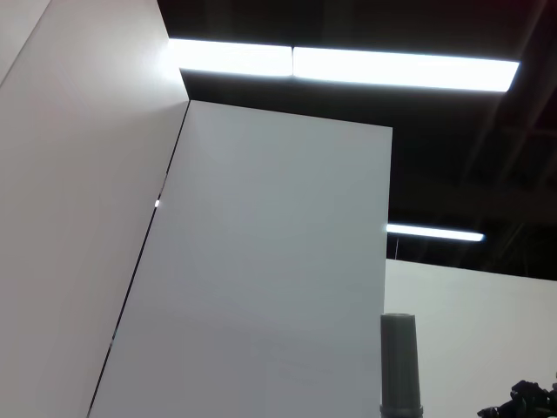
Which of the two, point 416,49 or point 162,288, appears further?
point 416,49

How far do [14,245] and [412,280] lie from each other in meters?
2.916

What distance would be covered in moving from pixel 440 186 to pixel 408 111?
2.753 ft

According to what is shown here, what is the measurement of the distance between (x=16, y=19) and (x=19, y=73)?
0.053m

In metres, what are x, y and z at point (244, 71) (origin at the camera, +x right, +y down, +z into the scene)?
(-0.177, -0.900, 3.429)

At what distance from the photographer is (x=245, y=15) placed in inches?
132.69

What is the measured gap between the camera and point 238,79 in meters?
3.791

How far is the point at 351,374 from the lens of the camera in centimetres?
76.8

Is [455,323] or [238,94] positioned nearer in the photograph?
[455,323]

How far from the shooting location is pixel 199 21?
138.49 inches

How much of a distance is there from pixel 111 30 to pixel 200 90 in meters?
3.309

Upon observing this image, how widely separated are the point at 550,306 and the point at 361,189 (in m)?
2.646

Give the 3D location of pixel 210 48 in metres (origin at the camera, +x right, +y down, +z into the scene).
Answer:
(-0.393, -1.031, 3.367)

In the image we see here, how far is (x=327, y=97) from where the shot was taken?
3723mm

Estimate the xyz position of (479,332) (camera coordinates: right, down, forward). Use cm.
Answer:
(117.1, 68.4, 301.9)

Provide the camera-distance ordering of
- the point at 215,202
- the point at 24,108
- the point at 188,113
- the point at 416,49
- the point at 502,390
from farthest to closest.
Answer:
the point at 416,49
the point at 502,390
the point at 188,113
the point at 215,202
the point at 24,108

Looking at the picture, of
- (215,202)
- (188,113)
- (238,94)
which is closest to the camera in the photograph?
(215,202)

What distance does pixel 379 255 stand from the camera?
2.884 feet

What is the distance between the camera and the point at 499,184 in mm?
3998

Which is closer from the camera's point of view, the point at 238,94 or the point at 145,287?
the point at 145,287

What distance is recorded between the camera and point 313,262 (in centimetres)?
87.0

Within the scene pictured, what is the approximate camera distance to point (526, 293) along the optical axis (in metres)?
3.145

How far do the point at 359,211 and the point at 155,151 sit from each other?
37.1 centimetres
